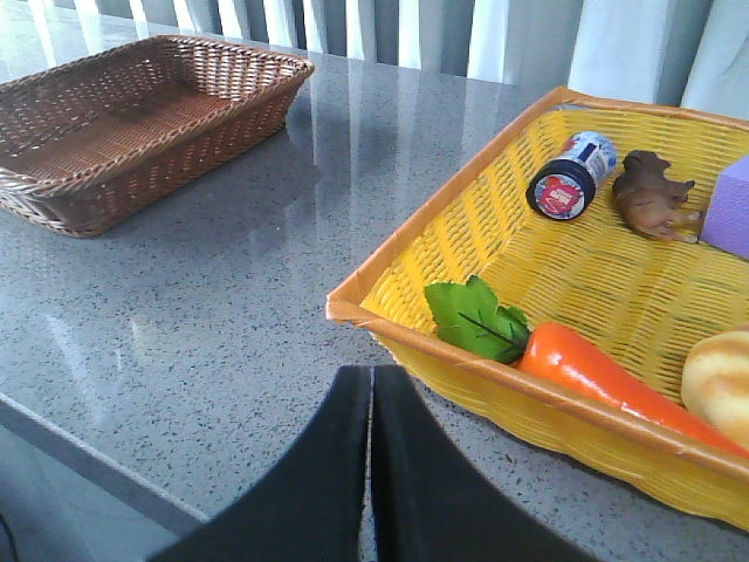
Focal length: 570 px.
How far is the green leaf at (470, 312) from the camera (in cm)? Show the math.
Physical size ≈ 6.4 cm
Opposite edges: (425, 294), (528, 336)
Size in pixels = √((528 - 425)² + (336 - 294)²) = 111 px
Distance from the camera = focal length · physical size / size in pixels = 570 · 6.4 / 111 = 32.9 cm
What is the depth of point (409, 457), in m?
0.078
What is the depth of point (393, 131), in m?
0.660
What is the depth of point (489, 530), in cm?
6.0
